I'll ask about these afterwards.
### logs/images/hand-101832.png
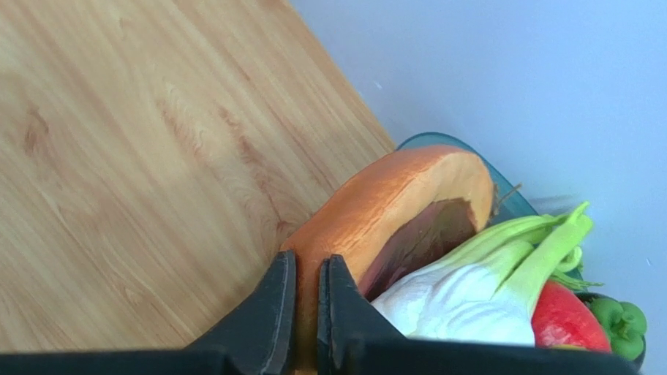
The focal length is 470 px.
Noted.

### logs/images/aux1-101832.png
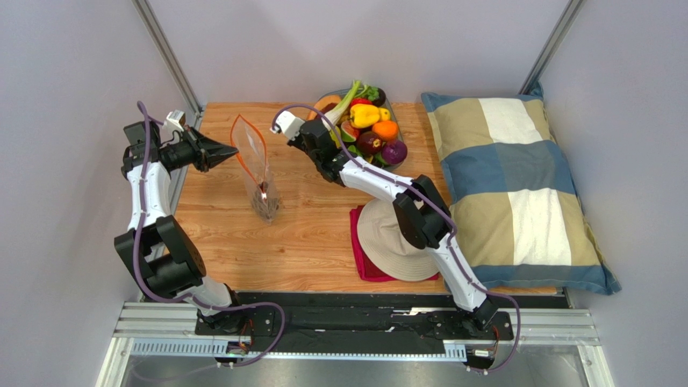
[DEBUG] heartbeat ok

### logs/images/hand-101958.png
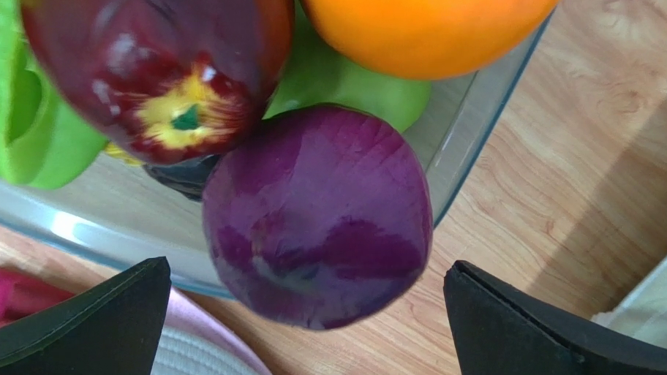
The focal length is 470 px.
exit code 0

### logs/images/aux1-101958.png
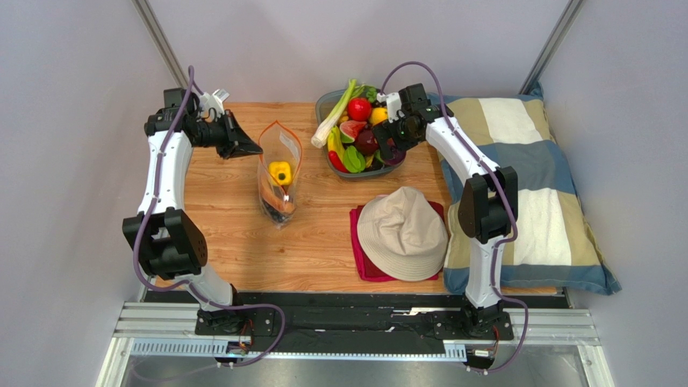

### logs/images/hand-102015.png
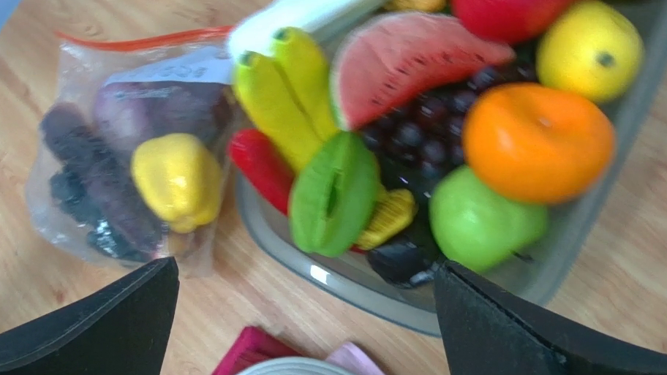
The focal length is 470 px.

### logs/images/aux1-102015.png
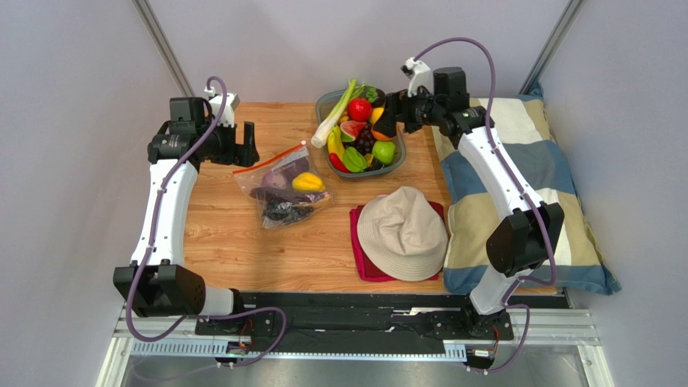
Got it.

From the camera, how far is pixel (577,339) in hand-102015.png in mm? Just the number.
84

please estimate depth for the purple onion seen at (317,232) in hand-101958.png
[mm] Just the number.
134

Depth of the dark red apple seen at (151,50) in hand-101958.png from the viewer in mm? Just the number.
106

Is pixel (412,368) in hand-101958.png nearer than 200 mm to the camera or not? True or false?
false

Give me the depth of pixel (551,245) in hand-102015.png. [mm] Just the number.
323

